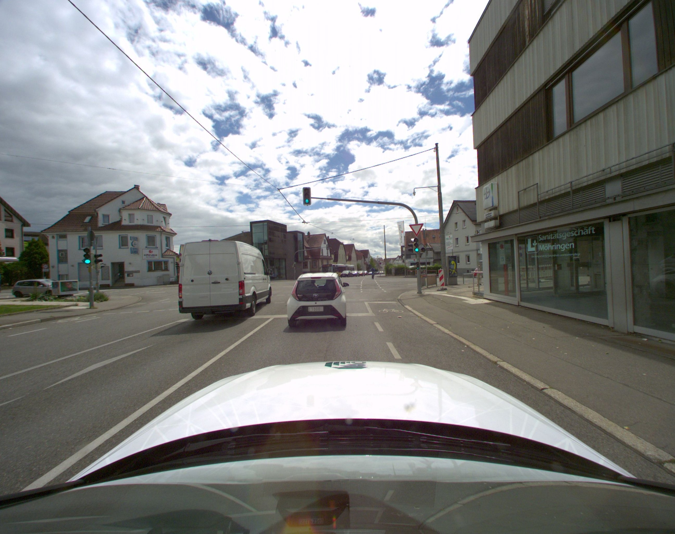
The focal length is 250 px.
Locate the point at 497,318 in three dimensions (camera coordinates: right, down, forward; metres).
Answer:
(4.21, 1.43, 6.85)

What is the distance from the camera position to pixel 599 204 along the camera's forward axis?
200 inches

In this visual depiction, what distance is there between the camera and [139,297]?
19197 mm

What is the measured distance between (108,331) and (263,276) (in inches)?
201

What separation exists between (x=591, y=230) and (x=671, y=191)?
180cm

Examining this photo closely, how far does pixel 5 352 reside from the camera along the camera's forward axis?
5758 millimetres

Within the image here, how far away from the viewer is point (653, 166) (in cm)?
445

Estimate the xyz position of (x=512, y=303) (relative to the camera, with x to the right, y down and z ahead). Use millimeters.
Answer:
(5782, 1270, 8573)

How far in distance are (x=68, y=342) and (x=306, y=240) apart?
2320 inches

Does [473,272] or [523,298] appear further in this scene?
[473,272]

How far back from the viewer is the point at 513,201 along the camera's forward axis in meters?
8.10

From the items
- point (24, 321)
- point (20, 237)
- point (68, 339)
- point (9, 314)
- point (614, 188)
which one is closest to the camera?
point (614, 188)

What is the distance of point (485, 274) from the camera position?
1010 cm

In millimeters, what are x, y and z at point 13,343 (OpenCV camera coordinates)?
(-8513, 2000, 6539)

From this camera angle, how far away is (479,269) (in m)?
11.2

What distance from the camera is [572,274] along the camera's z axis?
10.9m

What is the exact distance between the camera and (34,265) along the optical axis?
1450 inches

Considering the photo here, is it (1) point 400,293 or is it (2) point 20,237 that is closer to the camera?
(1) point 400,293

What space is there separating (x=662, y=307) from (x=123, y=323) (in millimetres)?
16028

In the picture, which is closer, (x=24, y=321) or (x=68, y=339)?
(x=68, y=339)

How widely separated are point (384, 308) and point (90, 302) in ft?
57.0

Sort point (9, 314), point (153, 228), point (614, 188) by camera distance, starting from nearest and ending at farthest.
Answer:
point (614, 188)
point (9, 314)
point (153, 228)

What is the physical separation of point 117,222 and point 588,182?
4564cm
